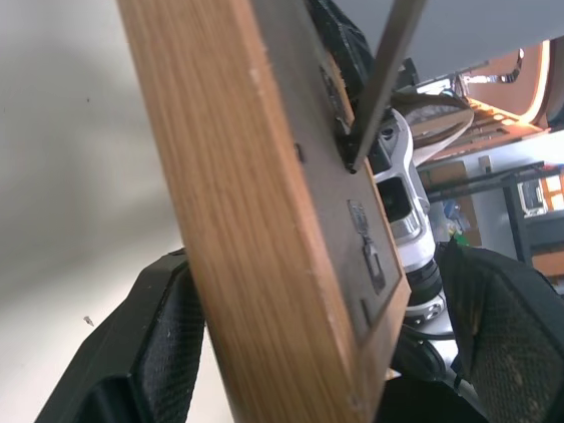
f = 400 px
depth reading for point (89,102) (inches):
7.9
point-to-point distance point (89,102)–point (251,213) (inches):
6.7
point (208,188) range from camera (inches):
2.8
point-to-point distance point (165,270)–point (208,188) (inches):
0.8
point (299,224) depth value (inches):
2.6
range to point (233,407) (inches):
2.8
